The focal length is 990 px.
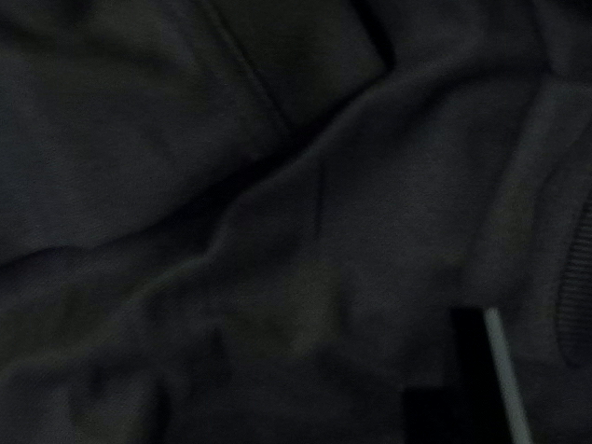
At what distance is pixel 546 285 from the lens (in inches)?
9.01

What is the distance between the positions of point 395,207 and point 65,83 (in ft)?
0.272

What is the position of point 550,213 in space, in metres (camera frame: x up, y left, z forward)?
(0.002, -0.058, 0.224)

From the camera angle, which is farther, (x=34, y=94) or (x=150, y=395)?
(x=150, y=395)

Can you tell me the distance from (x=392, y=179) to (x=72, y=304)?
9.5 centimetres

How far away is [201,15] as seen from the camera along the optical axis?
223 millimetres

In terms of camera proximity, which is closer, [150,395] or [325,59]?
[325,59]

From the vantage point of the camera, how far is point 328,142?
242mm

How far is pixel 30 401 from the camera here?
27.6 cm

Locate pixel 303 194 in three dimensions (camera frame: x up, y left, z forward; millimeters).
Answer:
(7, -2, 251)

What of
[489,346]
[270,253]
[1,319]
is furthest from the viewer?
[1,319]

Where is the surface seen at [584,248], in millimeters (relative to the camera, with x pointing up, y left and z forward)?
(-6, -66, 224)

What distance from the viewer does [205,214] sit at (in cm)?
26.1

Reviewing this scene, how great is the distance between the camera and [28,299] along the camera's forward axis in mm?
281

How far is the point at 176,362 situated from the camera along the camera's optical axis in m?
0.264

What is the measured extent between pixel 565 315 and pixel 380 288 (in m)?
0.049

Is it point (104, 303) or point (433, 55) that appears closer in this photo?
point (433, 55)

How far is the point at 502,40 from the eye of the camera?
22.3 centimetres

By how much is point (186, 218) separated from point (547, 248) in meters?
0.095

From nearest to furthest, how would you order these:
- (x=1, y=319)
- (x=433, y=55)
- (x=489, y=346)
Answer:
(x=489, y=346)
(x=433, y=55)
(x=1, y=319)

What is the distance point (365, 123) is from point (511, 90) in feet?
0.115

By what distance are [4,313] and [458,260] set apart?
0.427 feet

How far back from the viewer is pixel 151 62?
224mm
